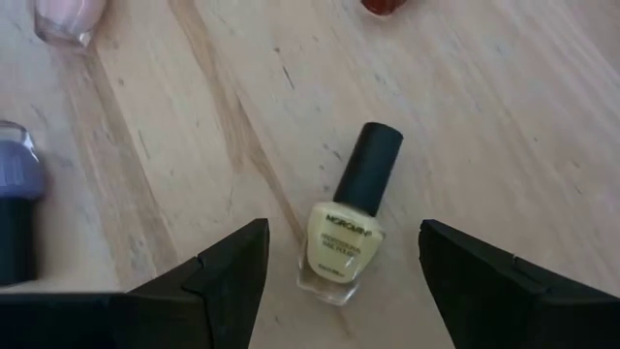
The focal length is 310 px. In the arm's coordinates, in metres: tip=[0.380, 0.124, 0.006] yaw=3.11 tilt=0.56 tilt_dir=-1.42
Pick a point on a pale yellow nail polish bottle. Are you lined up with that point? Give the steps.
Pale yellow nail polish bottle: at (345, 233)
Going straight down, the gripper lands at: (341, 229)
Gap right in the picture ~ 0.001 m
Gap up in the picture ~ -0.002 m
Picture right, in the arm's axes = (cos(yaw), sin(yaw)) = (cos(3.11), sin(3.11)) = (-1.000, 0.032)
Picture up, in the arm's axes = (-sin(yaw), cos(yaw)) = (-0.032, -1.000)
Move = gap right * picture right + gap up * picture up = 0.001 * (-1.000, 0.032) + (-0.002) * (-0.032, -1.000) = (-0.001, 0.002) m
Target = tip + move = (0.380, 0.124) + (-0.001, 0.002) = (0.379, 0.126) m
Distance to move = sqrt((-0.001)**2 + 0.002**2) = 0.002 m
Lined up (within 0.02 m)? 0.002 < 0.02, so yes
